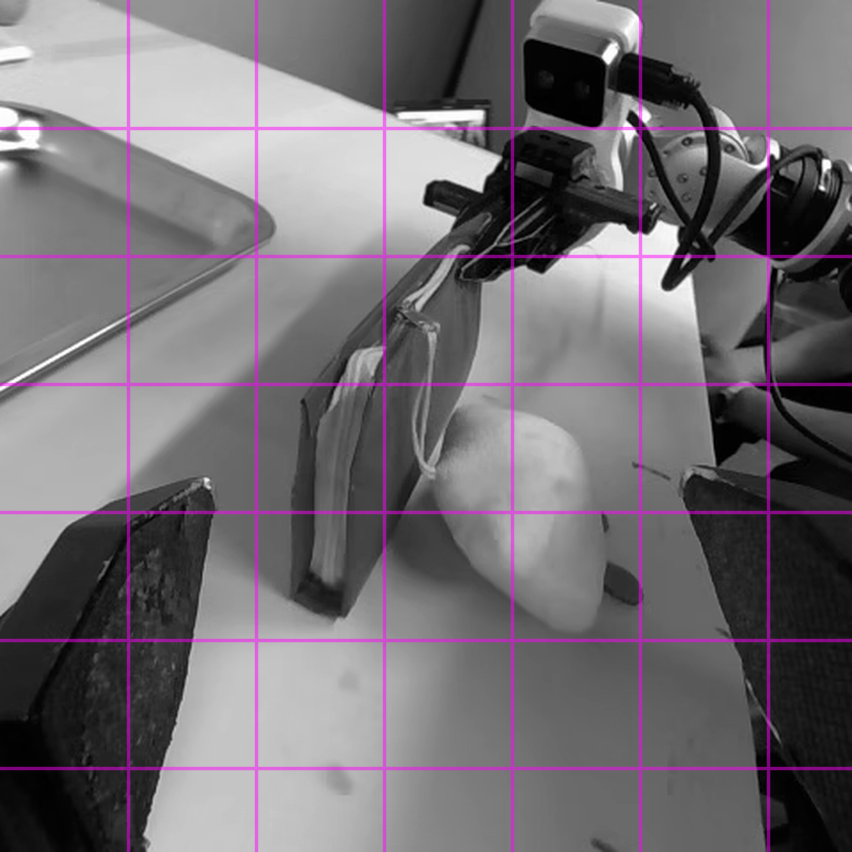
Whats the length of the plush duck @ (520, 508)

8.6 centimetres.

